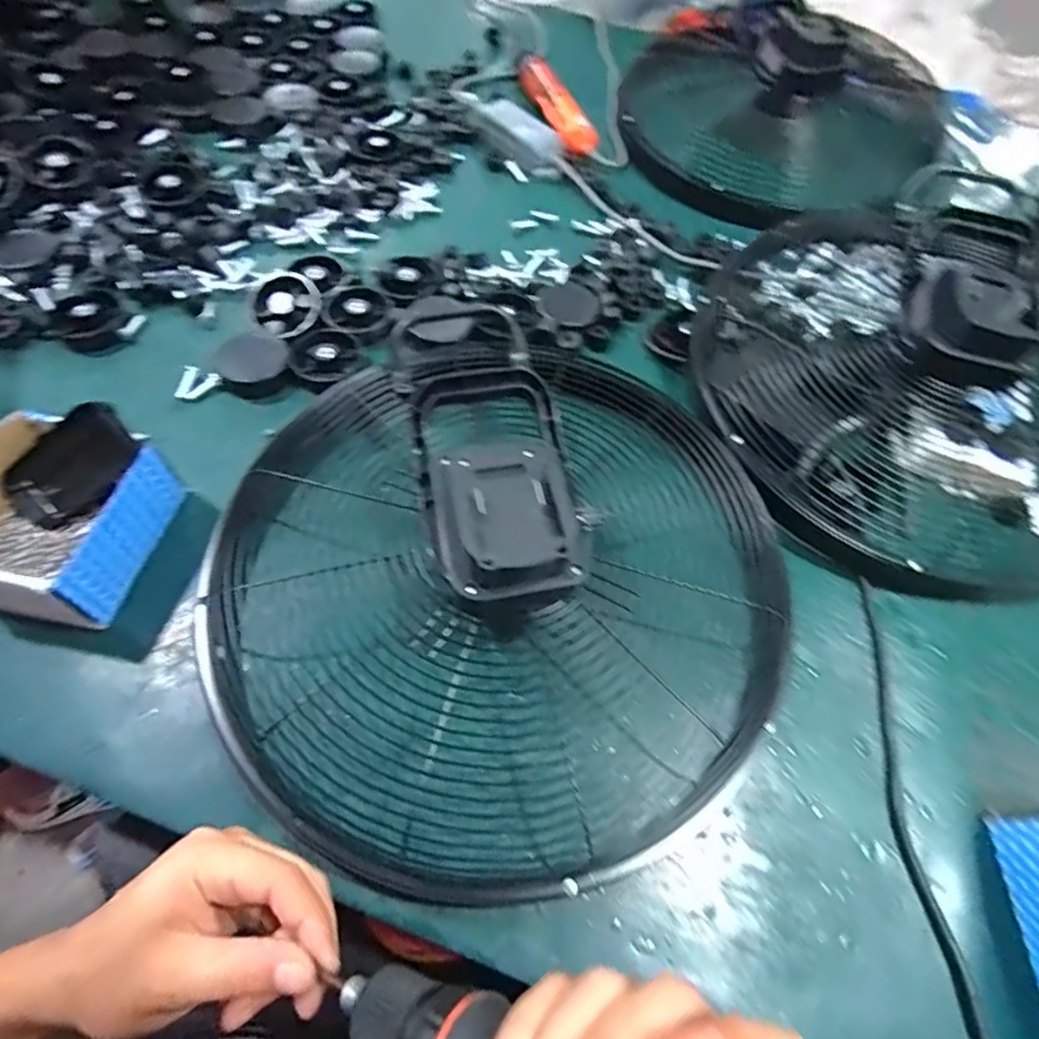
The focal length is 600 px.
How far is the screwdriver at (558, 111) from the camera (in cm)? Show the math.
Opposite edges: (522, 56), (591, 154)
Real size parallel to the image plane ≈ 16.5 cm
Apparent size = sqrt((591 - 522)^2 + (154 - 56)^2) = 120 px
Distance from the camera = focal length * real size / apparent size = 600 * 16.5 / 120 = 82.5 cm
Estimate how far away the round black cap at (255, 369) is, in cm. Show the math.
Opposite edges: (211, 363), (289, 364)
Real size parallel to the image plane ≈ 7.4 cm
Apparent size = sqrt((289 - 211)^2 + (364 - 363)^2) = 78 px
Distance from the camera = focal length * real size / apparent size = 600 * 7.4 / 78 = 56.9 cm
